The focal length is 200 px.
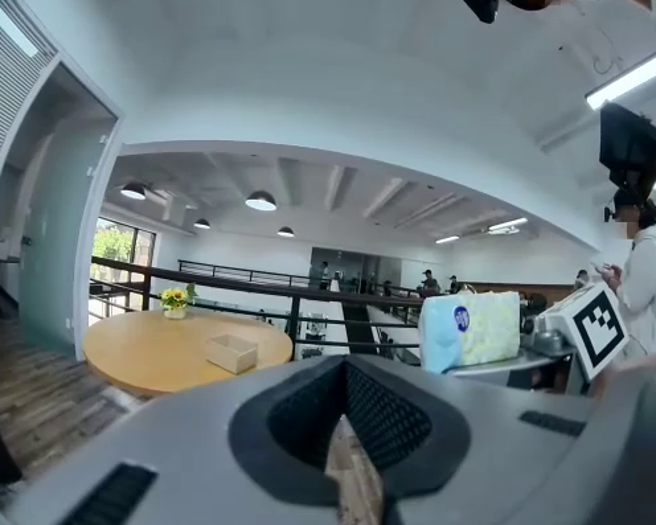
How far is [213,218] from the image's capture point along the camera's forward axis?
594.1 centimetres

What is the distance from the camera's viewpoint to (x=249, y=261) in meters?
6.007

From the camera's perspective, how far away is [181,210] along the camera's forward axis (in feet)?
13.638

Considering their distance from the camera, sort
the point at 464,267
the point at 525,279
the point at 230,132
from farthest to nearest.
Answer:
the point at 464,267
the point at 525,279
the point at 230,132

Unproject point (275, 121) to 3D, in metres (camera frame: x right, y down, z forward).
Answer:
(-0.448, -1.175, 1.435)

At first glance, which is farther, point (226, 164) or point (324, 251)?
point (324, 251)

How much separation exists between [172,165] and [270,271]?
3.908 metres

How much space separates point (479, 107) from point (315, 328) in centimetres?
590.3

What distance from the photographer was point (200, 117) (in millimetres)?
1383

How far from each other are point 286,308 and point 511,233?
6.685m

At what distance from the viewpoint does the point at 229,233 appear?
5983 mm

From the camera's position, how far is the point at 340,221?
247.71 inches

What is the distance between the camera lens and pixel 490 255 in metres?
4.922

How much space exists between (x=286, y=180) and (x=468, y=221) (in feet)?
17.252

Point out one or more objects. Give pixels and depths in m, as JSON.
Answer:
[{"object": "box", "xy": [232, 352], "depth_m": 0.587}]

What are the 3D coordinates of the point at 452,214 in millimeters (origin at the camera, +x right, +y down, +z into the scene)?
(3534, -1352, 4979)

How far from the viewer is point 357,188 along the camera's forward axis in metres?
5.147

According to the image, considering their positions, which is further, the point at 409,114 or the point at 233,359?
the point at 409,114
